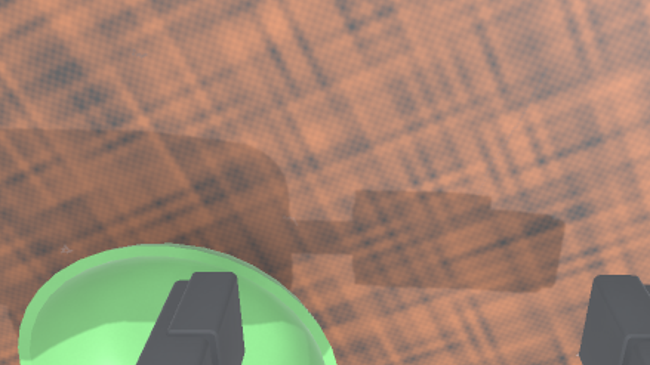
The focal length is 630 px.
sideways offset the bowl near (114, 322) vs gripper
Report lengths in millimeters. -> 83 to the left
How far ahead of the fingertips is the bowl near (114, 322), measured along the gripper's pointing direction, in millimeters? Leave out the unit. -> 23
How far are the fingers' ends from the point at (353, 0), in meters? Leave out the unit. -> 0.074
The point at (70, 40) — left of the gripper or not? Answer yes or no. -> yes
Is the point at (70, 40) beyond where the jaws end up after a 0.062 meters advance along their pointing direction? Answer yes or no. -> no
